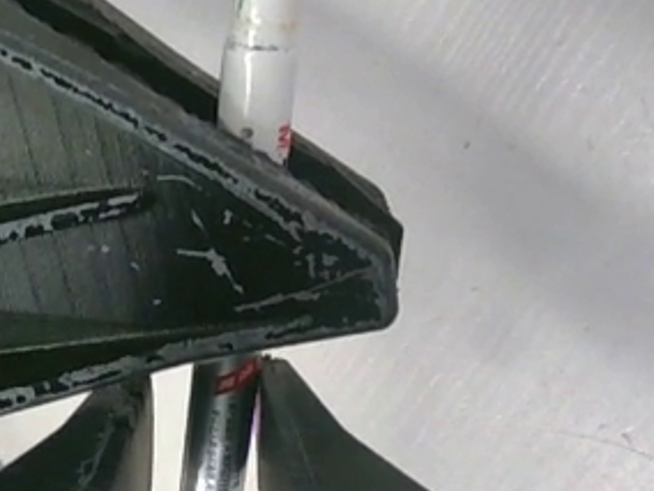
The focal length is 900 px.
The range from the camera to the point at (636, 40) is 20.9 centimeters.
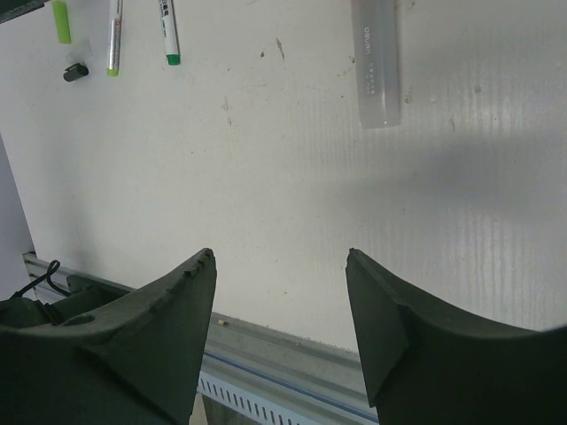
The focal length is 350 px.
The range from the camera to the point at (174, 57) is 29.2 centimeters.
